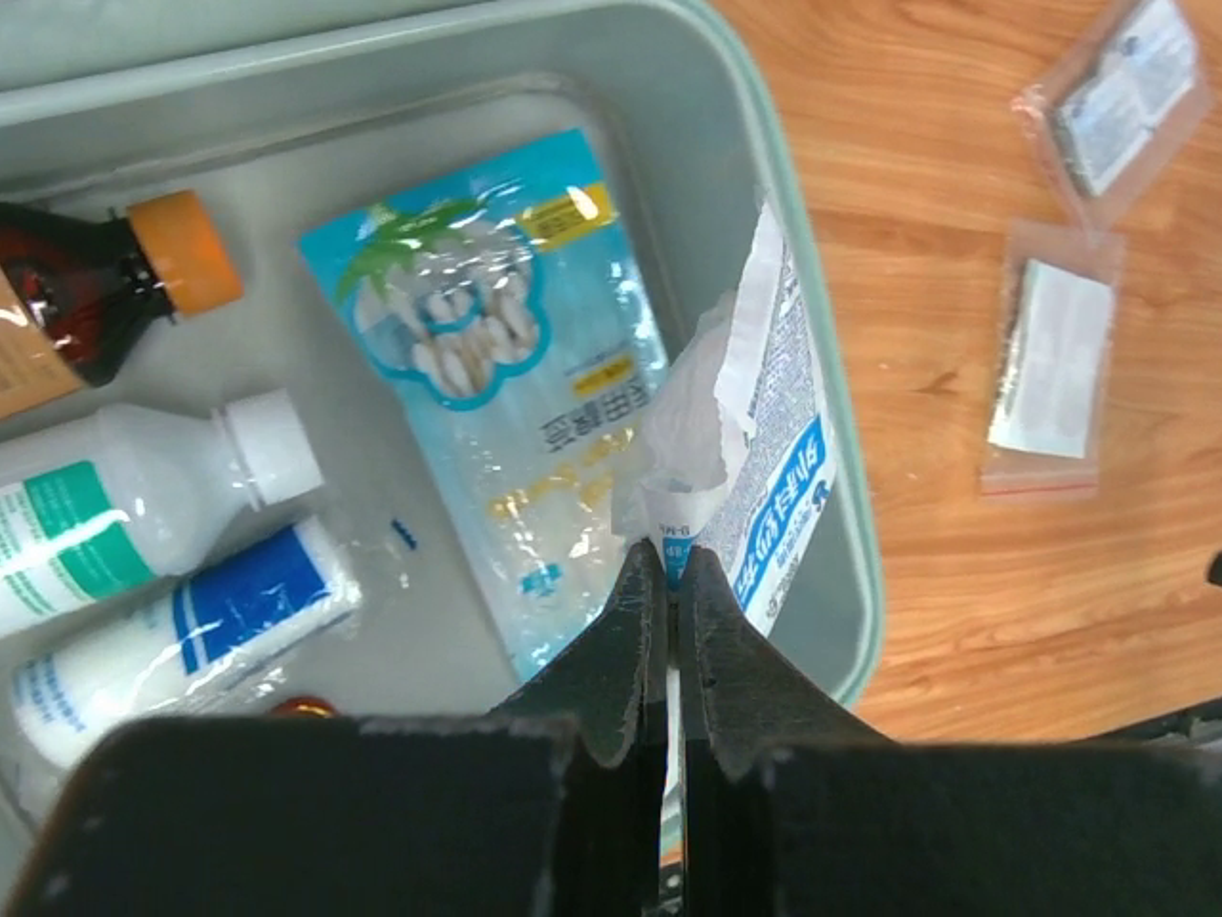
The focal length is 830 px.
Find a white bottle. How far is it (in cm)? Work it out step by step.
Location: (23, 530)
Opposite edges: (38, 432), (102, 598)
Size in pixels = √((102 − 38)² + (598 − 432)²) = 178 px
Actual size ≈ 4.1 cm
Distance = focal length × actual size ÷ size in pixels = 830 × 4.1 ÷ 178 = 19.1 cm
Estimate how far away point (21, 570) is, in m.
0.181
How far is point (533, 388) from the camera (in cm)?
25.4
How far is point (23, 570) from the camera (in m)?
0.181
